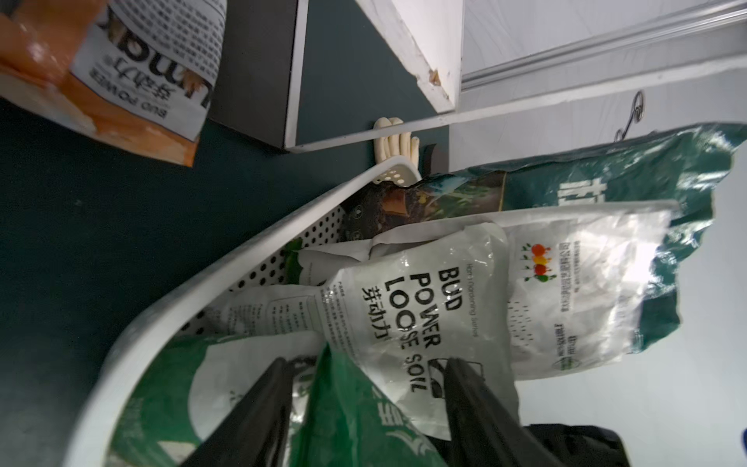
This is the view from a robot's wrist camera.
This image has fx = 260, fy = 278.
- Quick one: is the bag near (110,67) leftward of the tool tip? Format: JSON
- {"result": true}
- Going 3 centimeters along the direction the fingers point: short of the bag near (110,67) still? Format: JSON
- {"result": true}
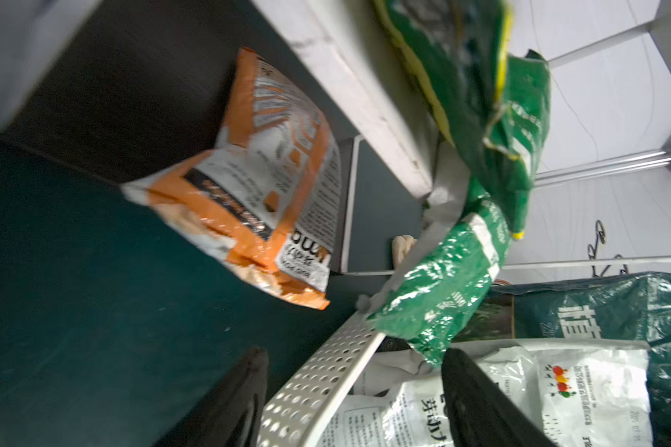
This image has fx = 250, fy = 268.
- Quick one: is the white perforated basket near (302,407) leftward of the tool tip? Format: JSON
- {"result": true}
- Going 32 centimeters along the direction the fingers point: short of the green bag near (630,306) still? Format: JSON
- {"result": false}
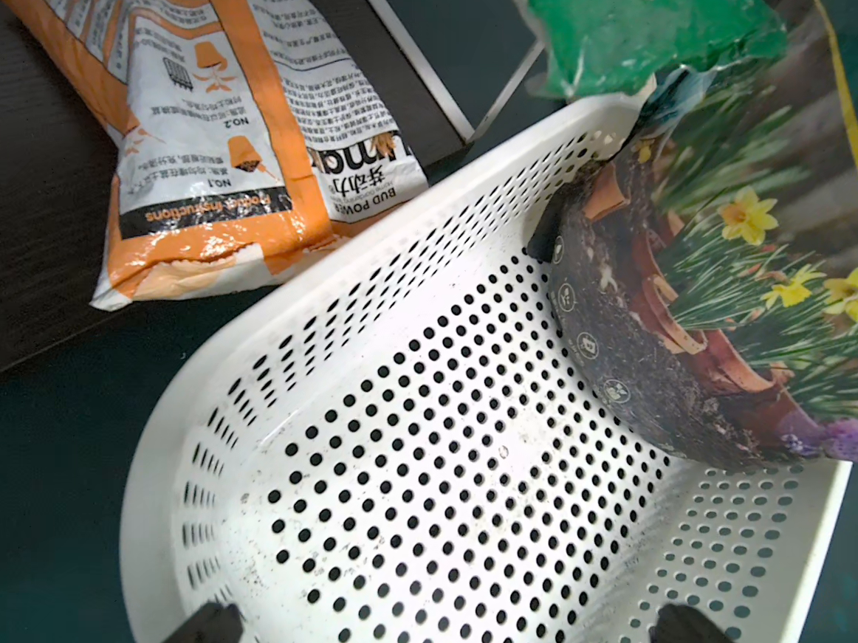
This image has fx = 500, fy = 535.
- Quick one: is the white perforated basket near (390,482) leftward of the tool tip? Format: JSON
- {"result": true}
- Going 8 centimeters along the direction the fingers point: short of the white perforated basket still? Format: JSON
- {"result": true}
